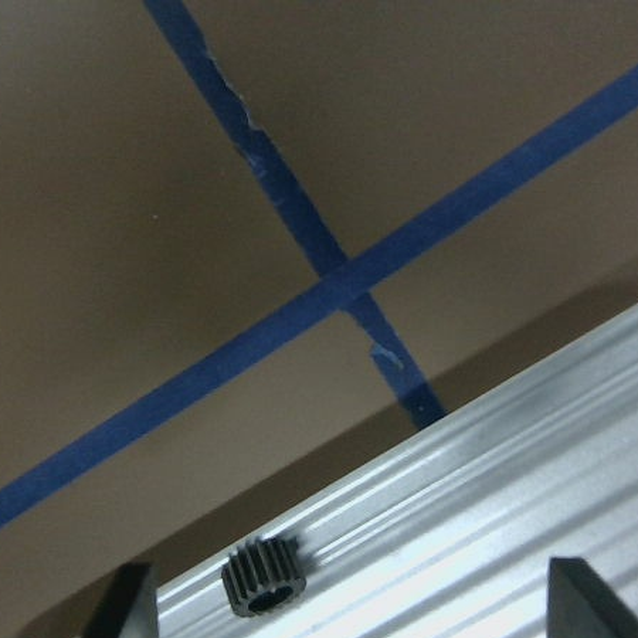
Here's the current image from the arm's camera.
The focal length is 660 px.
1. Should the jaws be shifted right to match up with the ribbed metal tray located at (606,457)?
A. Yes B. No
A
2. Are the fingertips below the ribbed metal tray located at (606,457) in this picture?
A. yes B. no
A
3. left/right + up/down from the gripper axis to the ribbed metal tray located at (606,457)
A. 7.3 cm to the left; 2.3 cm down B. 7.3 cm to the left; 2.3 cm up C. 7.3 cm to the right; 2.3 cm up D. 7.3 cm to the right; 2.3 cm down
C
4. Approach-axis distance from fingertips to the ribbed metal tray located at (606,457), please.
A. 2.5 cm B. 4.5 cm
A
